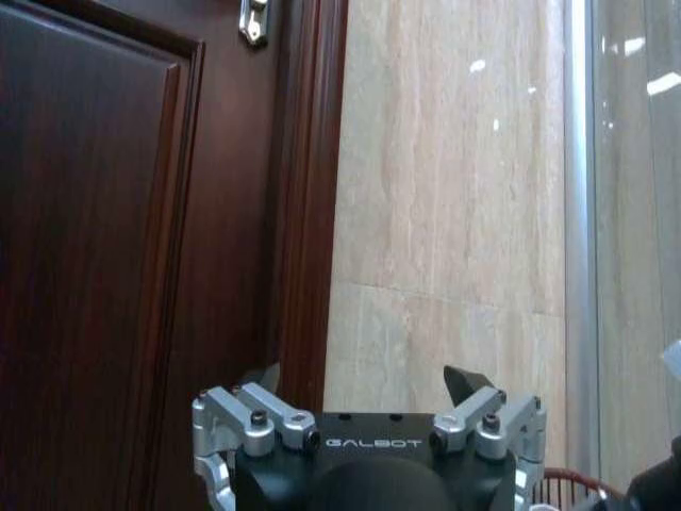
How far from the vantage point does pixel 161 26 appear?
0.494m

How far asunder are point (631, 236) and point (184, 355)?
72.0 cm

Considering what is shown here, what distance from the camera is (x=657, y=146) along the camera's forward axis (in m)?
0.577

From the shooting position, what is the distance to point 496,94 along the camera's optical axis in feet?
2.027

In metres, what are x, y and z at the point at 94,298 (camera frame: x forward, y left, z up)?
(0.439, 0.325, -0.033)

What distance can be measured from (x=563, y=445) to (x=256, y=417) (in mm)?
649

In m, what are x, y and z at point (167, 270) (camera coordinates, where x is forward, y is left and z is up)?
(0.475, 0.250, -0.008)

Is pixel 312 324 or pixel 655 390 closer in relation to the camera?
pixel 312 324

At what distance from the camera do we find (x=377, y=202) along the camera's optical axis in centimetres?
50.6

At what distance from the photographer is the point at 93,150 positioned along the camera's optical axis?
450 mm

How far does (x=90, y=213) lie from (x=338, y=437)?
1.522 ft

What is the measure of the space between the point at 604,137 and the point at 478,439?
705mm

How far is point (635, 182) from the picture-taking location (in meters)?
0.597

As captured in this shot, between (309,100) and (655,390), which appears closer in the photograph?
(309,100)

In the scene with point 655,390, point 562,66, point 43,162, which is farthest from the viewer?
point 562,66

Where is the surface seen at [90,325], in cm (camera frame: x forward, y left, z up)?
(43.6, 32.7, -5.8)

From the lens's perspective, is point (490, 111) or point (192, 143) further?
point (490, 111)

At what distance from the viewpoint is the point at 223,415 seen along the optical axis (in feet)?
0.482

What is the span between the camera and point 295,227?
1.471 feet

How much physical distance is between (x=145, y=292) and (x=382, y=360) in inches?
12.88

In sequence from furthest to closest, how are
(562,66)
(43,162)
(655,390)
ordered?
(562,66) > (655,390) > (43,162)

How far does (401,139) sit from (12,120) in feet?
1.642

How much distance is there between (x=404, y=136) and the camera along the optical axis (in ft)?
1.753
